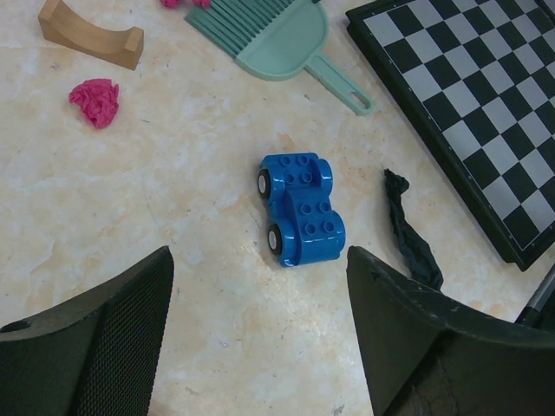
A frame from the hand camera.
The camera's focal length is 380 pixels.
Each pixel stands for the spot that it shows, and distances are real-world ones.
> Please estimate how far point (484, 295) lies from point (341, 393).
18.1 cm.
> So how far is point (501, 298) from point (42, 339)?
42.1 cm.
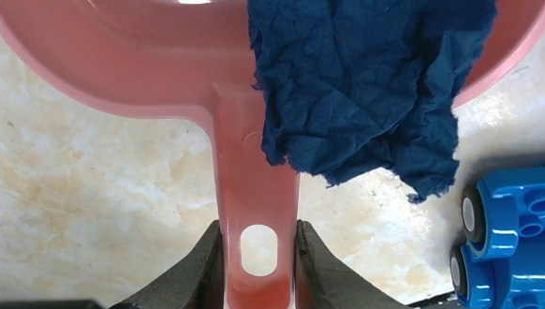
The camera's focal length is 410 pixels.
> Please estimate how far point (199, 213) lies from point (303, 229).
8.7 cm.
> So how far is point (463, 112) from point (249, 193)?
9.0 cm.
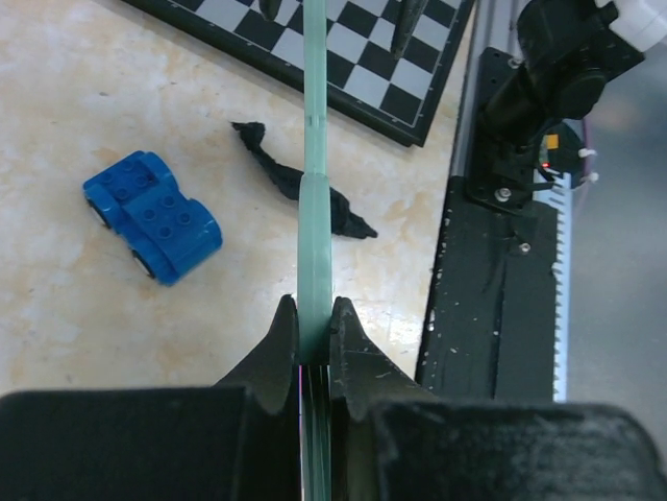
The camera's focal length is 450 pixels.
> Please estimate how far point (89, 129) lies from point (54, 113).
2.9 cm.
> So how far is point (374, 364) from point (362, 300)?
26.6 cm.
